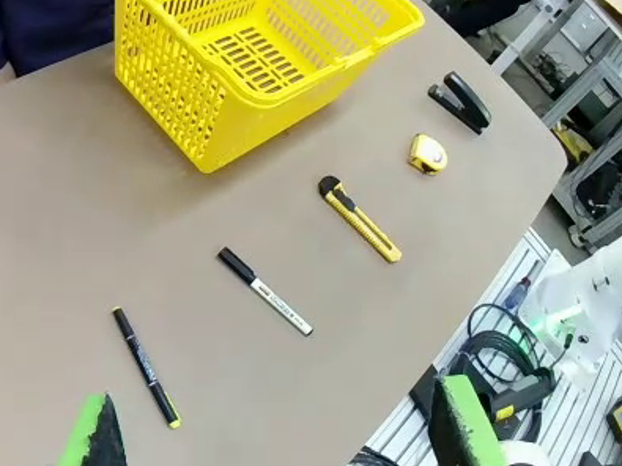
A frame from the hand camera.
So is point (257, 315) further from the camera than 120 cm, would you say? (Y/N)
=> N
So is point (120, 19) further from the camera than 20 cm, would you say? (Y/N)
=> Y
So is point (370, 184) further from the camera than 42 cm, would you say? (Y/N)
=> Y
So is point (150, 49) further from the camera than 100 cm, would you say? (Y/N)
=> N
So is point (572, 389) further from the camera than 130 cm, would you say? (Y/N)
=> N
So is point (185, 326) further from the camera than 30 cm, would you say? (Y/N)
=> Y
